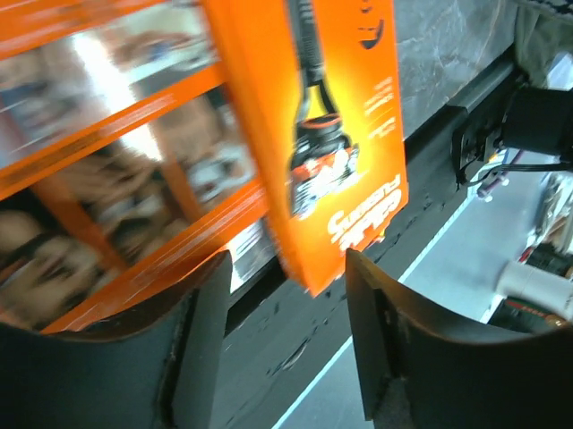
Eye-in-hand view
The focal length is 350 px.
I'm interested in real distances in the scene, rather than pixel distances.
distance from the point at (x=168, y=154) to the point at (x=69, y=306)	2 inches
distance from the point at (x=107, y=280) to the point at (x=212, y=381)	2 inches
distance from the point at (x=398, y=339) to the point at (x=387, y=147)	6 inches
